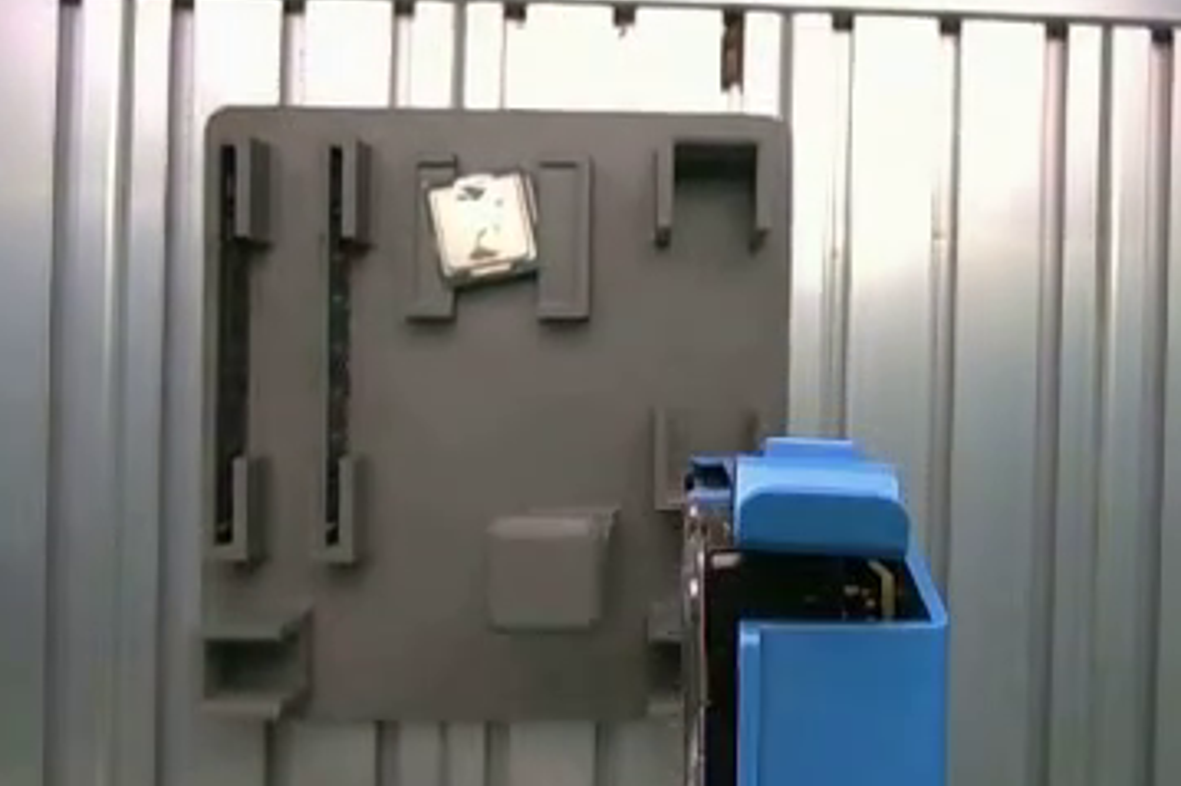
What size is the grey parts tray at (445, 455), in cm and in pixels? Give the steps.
Real size ≈ 21.7 cm
Edges: (491, 717), (499, 112)
Size in pixels = sqrt((499 - 491)^2 + (717 - 112)^2) = 605 px
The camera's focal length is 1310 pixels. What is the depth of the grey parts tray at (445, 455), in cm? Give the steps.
Distance = focal length * real size / size in pixels = 1310 * 21.7 / 605 = 47.0 cm
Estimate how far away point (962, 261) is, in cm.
48.1
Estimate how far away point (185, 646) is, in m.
0.470
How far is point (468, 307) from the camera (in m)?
0.464
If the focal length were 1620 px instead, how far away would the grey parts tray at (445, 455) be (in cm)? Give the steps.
Distance = focal length * real size / size in pixels = 1620 * 21.7 / 605 = 58.1 cm
